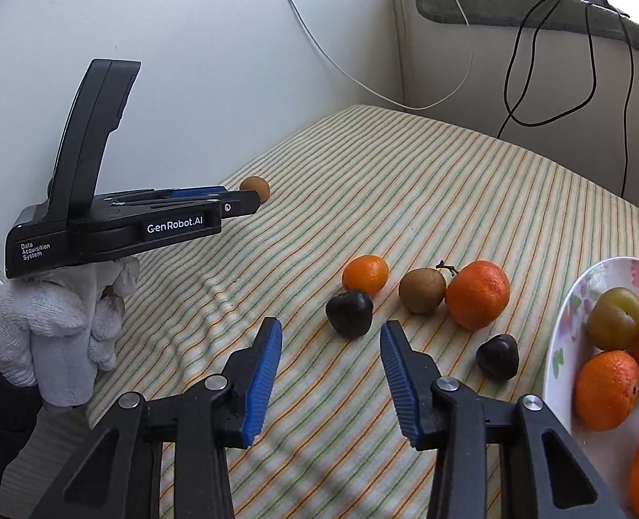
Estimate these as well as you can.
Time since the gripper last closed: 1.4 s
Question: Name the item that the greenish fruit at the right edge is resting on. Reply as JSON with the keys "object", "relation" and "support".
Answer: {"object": "greenish fruit", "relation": "on", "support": "plate"}

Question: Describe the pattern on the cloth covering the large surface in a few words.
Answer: thin multicoloured stripes

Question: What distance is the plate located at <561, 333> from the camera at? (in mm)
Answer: 99 millimeters

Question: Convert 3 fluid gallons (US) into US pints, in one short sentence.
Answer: Three US gallons equal 24 US pints.

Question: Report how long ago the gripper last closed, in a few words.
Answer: 1.4 seconds ago

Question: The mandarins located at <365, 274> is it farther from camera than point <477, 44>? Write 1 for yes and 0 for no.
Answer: 0

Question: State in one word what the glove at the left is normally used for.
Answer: protection

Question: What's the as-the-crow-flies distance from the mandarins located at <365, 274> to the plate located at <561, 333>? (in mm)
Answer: 111 millimeters

